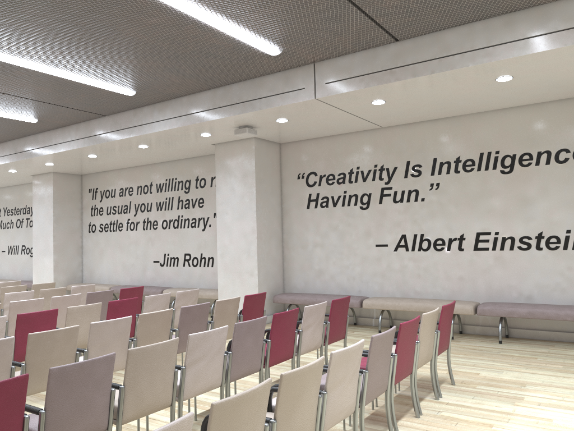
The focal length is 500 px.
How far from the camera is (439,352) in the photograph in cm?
497

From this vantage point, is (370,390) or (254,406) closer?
(254,406)

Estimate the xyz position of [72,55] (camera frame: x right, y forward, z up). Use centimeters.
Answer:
(-276, 637, 205)

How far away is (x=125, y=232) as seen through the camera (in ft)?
41.8

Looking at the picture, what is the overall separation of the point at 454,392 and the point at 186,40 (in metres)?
4.94

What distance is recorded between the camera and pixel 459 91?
671 cm

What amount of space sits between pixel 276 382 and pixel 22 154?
28.4ft

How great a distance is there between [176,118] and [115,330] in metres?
4.64

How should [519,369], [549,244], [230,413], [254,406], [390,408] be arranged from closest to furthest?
[230,413], [254,406], [390,408], [519,369], [549,244]

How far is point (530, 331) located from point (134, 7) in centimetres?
686

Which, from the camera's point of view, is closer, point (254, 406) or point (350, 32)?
point (254, 406)

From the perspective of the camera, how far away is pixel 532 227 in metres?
7.46

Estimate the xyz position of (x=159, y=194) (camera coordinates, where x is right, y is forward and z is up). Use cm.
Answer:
(-309, 1205, 52)

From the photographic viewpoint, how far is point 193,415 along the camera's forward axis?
2.04 meters

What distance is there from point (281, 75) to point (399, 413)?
4807 millimetres

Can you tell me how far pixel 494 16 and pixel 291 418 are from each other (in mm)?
4952

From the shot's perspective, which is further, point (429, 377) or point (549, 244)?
point (549, 244)

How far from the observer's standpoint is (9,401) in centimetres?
265

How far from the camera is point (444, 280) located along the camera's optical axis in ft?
26.8

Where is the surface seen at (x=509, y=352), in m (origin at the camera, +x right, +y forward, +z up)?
(2.96, 6.61, -1.81)

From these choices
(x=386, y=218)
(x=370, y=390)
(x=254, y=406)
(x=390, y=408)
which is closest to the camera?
(x=254, y=406)

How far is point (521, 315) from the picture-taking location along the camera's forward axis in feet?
22.9

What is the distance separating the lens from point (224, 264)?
9.73 meters
